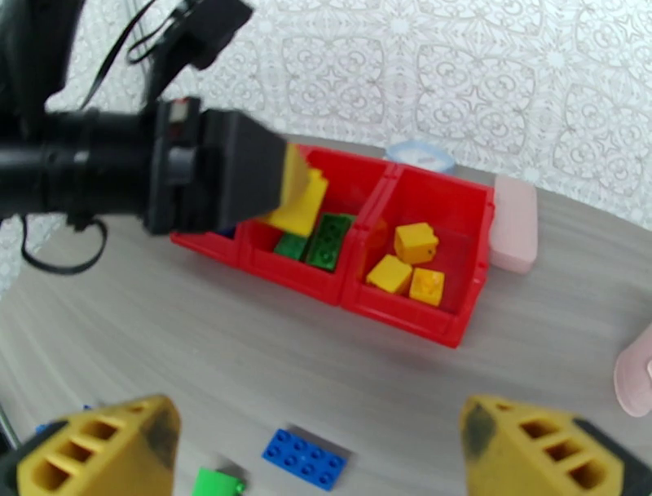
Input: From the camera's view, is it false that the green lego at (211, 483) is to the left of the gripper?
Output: no
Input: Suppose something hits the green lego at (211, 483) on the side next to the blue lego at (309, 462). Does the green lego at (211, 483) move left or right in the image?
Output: left
